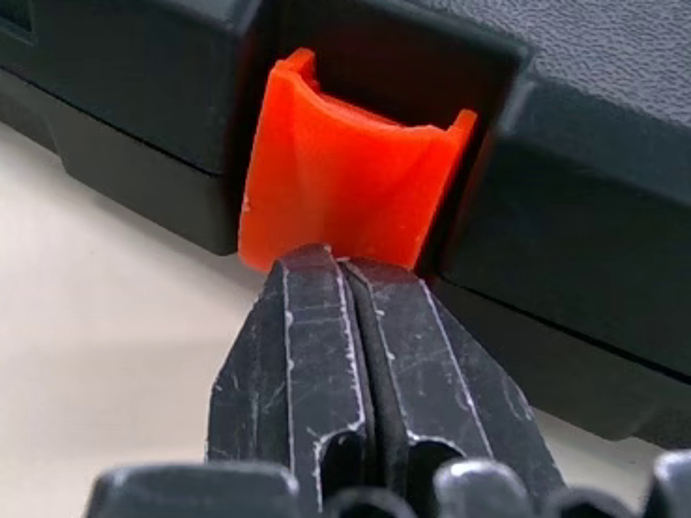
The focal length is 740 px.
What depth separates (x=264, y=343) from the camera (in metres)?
0.07

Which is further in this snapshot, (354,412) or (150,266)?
(150,266)

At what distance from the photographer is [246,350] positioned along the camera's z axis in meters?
0.07

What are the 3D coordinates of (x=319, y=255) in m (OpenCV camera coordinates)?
(-0.003, -0.001, 0.098)

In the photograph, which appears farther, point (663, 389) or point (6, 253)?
point (6, 253)

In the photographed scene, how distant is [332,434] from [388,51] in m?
0.06

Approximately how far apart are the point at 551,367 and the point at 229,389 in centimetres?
6.6

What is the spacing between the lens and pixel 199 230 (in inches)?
5.27

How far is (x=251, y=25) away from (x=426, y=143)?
29 millimetres

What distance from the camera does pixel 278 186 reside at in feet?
0.34

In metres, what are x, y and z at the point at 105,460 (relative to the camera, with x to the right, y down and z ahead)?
(-0.038, 0.032, 0.115)

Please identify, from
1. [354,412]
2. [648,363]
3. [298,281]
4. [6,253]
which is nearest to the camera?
[354,412]

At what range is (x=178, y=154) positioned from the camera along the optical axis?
12.0 centimetres

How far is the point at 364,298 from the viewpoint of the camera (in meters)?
0.09

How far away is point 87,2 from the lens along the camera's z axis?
0.357 ft

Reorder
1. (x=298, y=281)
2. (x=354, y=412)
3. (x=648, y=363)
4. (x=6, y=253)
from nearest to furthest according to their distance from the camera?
(x=354, y=412), (x=298, y=281), (x=648, y=363), (x=6, y=253)

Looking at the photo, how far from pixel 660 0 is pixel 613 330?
49mm

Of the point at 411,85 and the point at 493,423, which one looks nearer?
the point at 493,423

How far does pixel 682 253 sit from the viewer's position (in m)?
0.10

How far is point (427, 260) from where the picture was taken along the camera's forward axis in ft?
0.38

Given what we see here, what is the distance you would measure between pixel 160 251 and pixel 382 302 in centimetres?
7.2

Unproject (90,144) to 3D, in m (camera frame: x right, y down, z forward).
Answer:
(-0.046, -0.021, 0.130)
